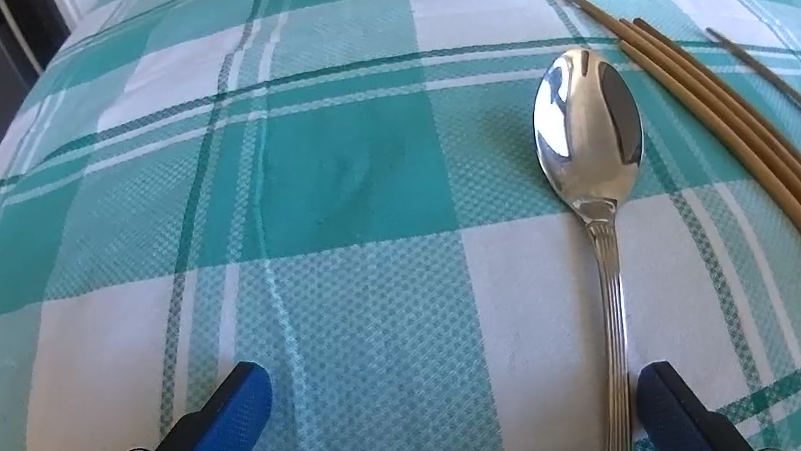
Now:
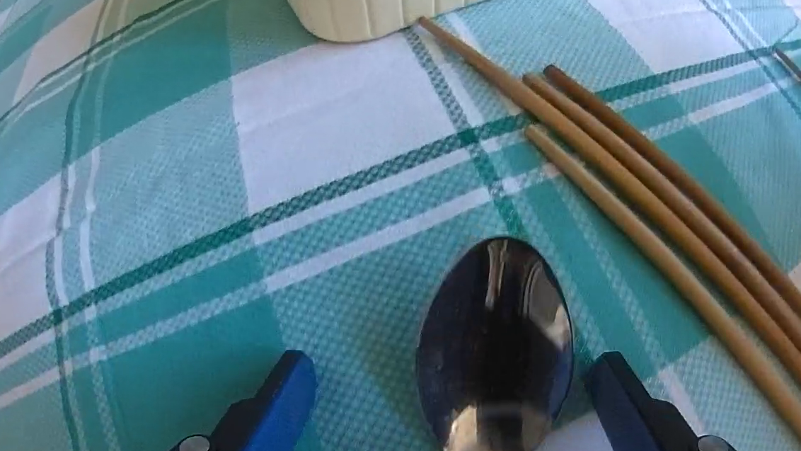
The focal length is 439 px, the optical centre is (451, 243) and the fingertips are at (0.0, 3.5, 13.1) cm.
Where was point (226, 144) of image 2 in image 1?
[403, 20]
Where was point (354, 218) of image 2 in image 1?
[497, 62]
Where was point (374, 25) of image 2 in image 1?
out of view
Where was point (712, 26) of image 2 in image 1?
[762, 30]
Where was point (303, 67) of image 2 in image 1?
out of view
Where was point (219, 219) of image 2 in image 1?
[394, 51]
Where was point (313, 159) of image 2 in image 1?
[471, 34]
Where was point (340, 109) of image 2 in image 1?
[491, 15]
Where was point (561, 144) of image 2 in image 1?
[645, 54]
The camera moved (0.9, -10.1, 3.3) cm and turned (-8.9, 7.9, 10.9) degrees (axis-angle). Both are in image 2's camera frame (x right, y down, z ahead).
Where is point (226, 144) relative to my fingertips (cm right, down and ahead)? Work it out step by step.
Match in image 1: (403, 20)
Lens distortion: too large to triangulate
Estimated depth ≈ 14.9 cm
Right of the camera ≈ -8.6 cm
Down from the camera ≈ -3.8 cm
Offset = (right, down, depth) - fingertips = (-8.6, -3.8, 14.9) - (0.0, 3.5, 13.1) = (-8.6, -7.3, 1.8) cm
Between the fingers? no
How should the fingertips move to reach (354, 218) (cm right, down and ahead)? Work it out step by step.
Match in image 1: (497, 62)
Lens distortion: small
Corrected for the turn = (497, 62) rotated by (8.9, -7.9, -10.9) degrees = (393, -24)
Parallax in y = -24 - 218 = -242 px
Pixels from centre = -24 - 243 = -267 px
Depth = (focal length × move down - pixels from centre × move ahead) / parallax = (439 × (-10.1) - (-267) × 3.3) / (-242) = (-4433.9 - (-881.1)) / (-242) = -3552.8 / (-242) = 14.7 cm
Right of the camera = (x - centre x) × depth / focal length = (354 - 451) × 14.7 / 439 = -3.2 cm
Down from the camera = (y - centre y) × depth / focal length = (218 - 243) × 14.7 / 439 = -0.8 cm
Offset = (right, down, depth) - fingertips = (-3.2, -0.8, 14.7) - (0.0, 3.5, 13.1) = (-3.2, -4.3, 1.6) cm
Between the fingers? no
